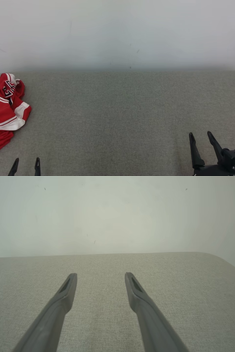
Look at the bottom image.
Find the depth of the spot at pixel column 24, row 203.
About 52 centimeters.
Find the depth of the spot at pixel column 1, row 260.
About 44 centimeters.
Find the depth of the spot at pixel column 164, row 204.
About 52 centimeters.
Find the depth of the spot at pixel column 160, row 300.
About 24 centimeters.
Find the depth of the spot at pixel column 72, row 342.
About 17 centimeters.
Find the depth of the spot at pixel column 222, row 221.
About 54 centimeters.
